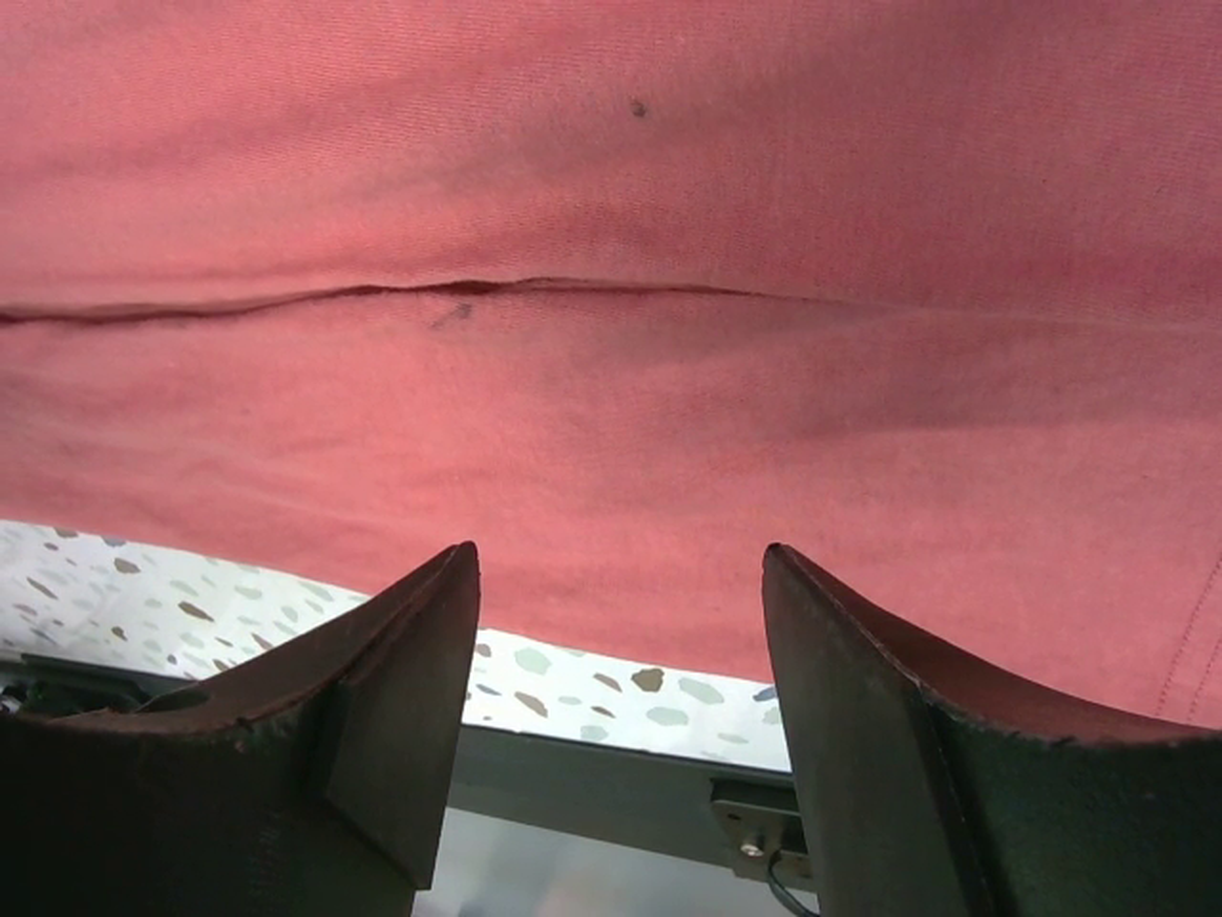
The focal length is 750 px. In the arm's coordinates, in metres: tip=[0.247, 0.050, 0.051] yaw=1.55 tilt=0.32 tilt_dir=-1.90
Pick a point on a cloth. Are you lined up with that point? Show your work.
Cloth: pixel (625, 295)
Spot straight below the gripper: (673, 427)
Gap right in the picture: about -0.012 m
Gap up in the picture: about 0.035 m
Picture right, in the arm's axes = (cos(yaw), sin(yaw)) = (cos(1.55), sin(1.55)) = (0.021, 1.000)
Picture up, in the arm's axes = (-sin(yaw), cos(yaw)) = (-1.000, 0.021)
Move = gap right * picture right + gap up * picture up = -0.012 * (0.021, 1.000) + 0.035 * (-1.000, 0.021) = (-0.035, -0.011) m
New position = tip + move = (0.247, 0.050) + (-0.035, -0.011) = (0.212, 0.039) m
Distance to move = sqrt((-0.035)^2 + (-0.011)^2) = 0.037 m
Lined up (within 0.02 m)? 0.037 >= 0.02, so no
